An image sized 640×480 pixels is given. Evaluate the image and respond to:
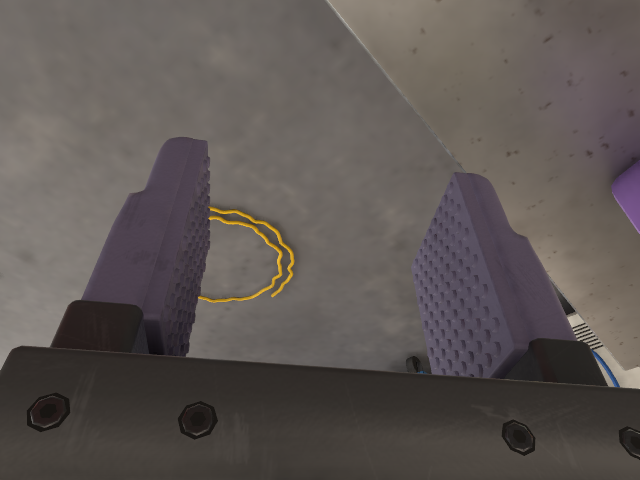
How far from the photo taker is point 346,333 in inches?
91.14

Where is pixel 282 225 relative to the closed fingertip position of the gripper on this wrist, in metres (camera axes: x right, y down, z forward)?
(-0.142, -0.047, 1.658)

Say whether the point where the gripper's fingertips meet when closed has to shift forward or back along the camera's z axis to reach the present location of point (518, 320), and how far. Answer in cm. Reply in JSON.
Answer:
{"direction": "back", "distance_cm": 4.1}

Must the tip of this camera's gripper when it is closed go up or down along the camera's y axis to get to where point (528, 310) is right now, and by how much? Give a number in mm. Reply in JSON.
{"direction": "down", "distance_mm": 21}

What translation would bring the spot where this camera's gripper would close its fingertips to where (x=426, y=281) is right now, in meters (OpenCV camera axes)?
(0.029, 0.020, 0.002)

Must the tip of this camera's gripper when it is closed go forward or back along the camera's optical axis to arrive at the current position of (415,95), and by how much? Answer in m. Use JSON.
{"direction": "forward", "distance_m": 0.321}

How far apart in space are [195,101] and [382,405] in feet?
4.827

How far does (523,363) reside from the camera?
3.42 inches

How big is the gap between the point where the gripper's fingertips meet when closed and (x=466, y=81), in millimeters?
367

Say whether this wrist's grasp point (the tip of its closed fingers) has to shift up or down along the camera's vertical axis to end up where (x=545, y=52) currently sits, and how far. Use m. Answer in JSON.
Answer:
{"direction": "up", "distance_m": 0.159}

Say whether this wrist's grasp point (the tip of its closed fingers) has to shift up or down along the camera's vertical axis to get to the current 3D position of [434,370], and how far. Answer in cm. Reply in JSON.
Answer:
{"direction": "down", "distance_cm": 4.1}

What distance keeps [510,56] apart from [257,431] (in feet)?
1.472

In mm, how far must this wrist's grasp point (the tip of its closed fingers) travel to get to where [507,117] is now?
402

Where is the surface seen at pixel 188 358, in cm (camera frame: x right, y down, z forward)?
(-1.8, 1.6, 6.6)

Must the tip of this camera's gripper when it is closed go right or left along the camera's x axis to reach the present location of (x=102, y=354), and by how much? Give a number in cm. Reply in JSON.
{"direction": "left", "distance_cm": 3.0}

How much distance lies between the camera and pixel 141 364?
64 mm

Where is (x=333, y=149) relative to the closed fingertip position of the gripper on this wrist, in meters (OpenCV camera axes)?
(0.043, -0.287, 1.417)

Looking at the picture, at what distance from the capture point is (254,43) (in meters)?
1.297

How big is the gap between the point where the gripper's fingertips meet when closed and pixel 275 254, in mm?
1782

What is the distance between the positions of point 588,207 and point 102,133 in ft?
4.588
